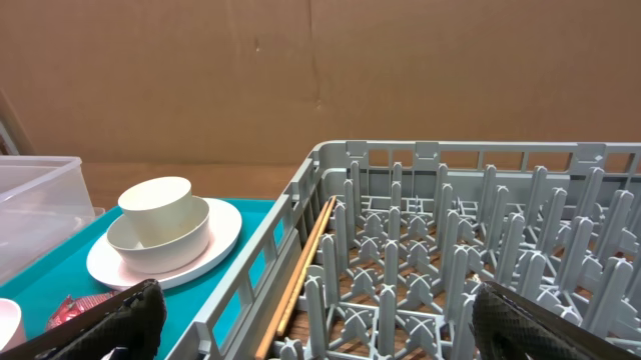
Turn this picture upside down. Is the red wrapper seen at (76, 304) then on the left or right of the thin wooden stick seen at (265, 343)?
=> right
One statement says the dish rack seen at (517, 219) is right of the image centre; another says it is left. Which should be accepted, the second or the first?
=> the first
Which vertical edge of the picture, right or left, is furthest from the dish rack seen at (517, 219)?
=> left
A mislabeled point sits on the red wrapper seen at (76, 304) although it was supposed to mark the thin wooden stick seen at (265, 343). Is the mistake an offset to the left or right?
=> left
